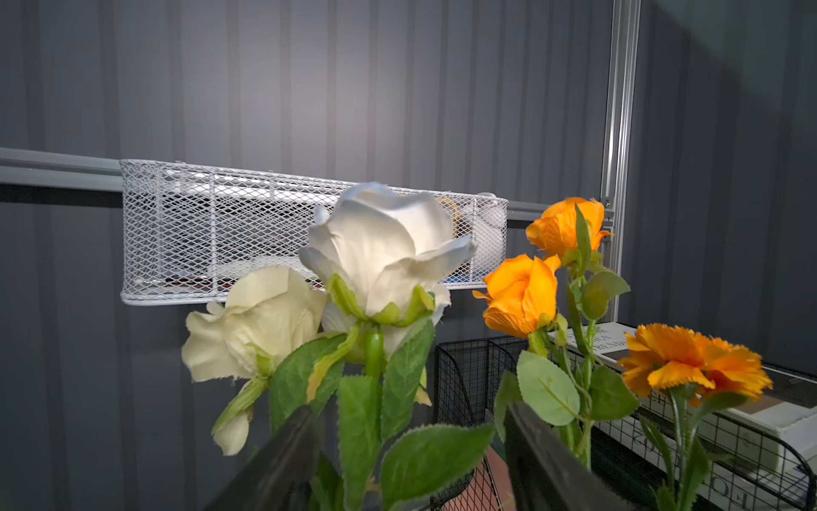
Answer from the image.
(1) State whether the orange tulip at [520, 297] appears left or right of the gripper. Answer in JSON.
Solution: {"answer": "right"}
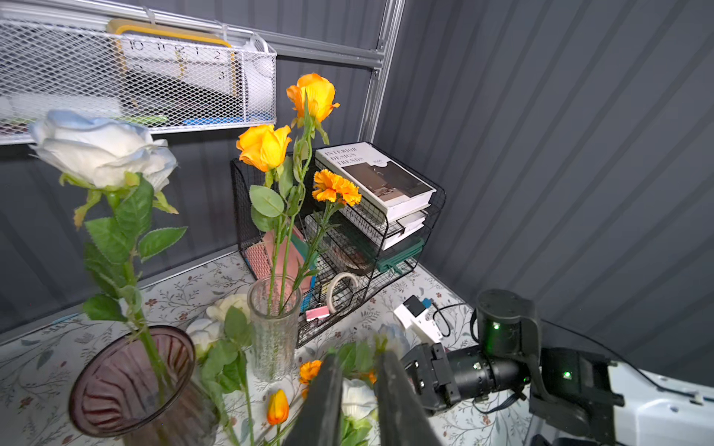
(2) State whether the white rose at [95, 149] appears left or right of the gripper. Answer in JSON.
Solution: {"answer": "left"}
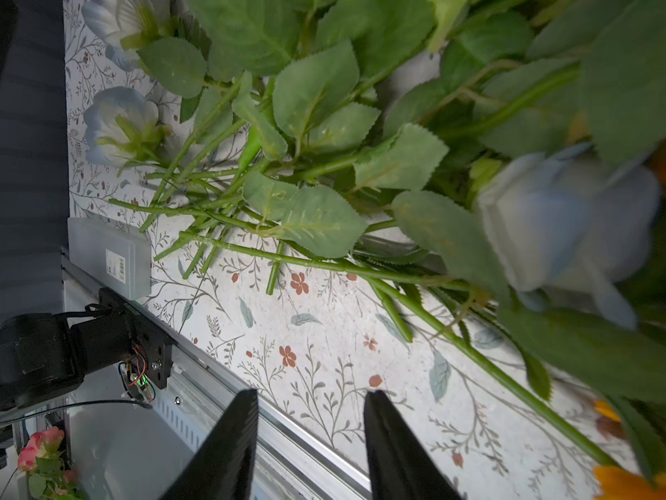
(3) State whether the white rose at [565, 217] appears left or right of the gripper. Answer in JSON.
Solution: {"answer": "right"}
